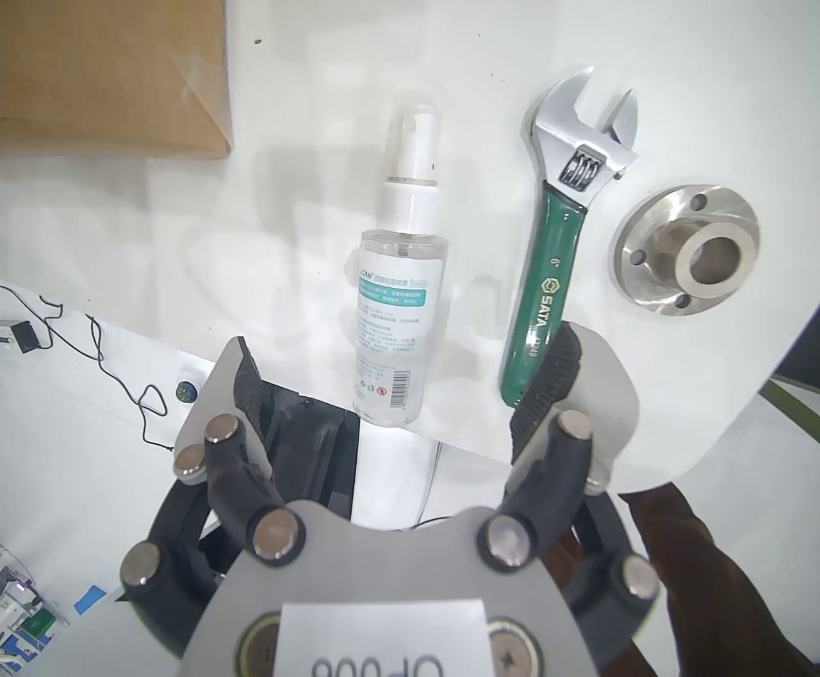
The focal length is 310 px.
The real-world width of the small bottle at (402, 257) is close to 37mm.
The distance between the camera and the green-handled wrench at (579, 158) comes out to 119mm.
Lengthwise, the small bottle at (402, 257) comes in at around 146mm.
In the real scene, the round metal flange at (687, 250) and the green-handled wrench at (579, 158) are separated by 55mm, point to point.
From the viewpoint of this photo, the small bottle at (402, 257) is 126mm away.
